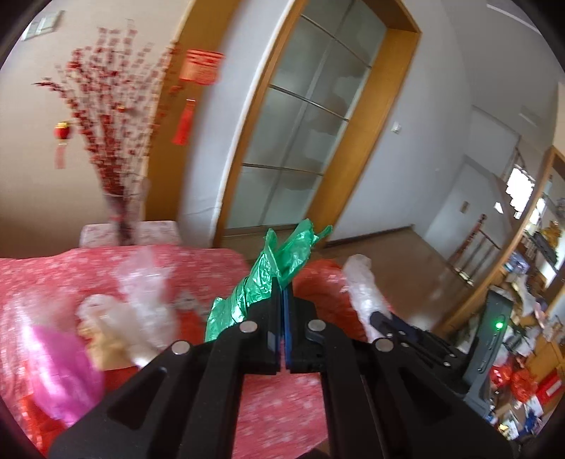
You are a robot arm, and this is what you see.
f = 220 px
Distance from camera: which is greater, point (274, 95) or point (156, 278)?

point (274, 95)

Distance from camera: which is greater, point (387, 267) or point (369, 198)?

point (387, 267)

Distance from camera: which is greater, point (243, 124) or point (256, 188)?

point (256, 188)

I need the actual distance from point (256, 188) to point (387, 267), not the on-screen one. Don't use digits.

one hundred sixty-three centimetres

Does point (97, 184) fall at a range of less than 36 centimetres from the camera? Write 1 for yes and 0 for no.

0

